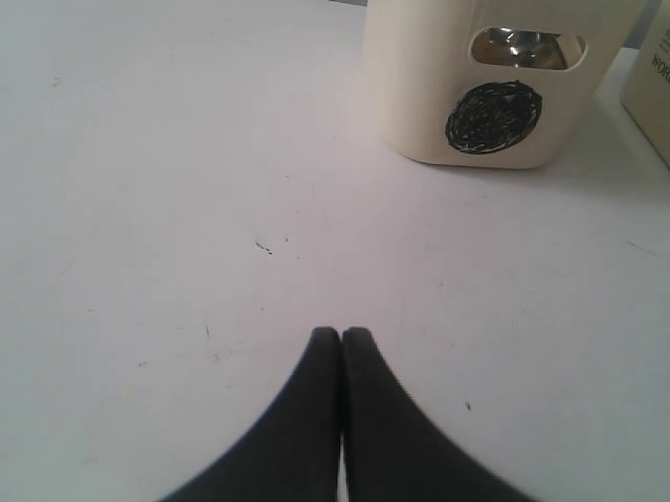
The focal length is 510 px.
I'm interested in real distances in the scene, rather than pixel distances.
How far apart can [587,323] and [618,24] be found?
0.182m

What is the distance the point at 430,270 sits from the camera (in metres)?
0.329

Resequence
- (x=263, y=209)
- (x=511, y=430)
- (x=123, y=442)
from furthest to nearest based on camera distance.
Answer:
(x=263, y=209)
(x=511, y=430)
(x=123, y=442)

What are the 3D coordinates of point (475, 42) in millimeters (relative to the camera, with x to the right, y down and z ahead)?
(95, -123, 344)

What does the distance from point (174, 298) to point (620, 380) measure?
0.248m

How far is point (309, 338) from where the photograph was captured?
277mm

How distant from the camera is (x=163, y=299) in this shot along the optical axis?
28.5cm

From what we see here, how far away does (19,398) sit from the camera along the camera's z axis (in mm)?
233

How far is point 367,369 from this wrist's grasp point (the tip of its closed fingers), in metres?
0.026

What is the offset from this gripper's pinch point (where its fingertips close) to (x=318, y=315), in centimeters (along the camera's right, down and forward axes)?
(-1.0, 1.8, 17.0)

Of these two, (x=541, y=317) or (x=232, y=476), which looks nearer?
(x=232, y=476)

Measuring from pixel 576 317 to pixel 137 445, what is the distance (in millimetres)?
251

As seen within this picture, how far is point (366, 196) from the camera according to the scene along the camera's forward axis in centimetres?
37.8

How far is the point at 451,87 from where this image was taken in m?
0.356

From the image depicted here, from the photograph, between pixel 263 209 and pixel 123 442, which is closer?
pixel 123 442

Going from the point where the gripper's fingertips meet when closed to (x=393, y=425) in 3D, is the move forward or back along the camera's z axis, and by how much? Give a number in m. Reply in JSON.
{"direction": "back", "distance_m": 0.043}

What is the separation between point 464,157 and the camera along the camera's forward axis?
15.82 inches

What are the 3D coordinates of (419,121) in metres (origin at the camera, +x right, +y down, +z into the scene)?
(0.064, -0.078, 0.381)

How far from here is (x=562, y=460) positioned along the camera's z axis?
0.243 m

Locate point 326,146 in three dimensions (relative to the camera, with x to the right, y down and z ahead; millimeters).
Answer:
(-6, -66, 421)

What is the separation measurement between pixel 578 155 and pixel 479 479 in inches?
17.57

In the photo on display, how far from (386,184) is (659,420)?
0.222 metres

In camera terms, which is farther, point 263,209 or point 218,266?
point 263,209

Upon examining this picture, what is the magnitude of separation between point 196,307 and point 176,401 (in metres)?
0.056

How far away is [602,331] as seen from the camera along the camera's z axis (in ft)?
1.010

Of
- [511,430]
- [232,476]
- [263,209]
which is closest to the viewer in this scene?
[232,476]

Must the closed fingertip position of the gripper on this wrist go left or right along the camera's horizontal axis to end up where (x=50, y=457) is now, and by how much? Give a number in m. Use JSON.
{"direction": "left", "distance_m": 0.119}
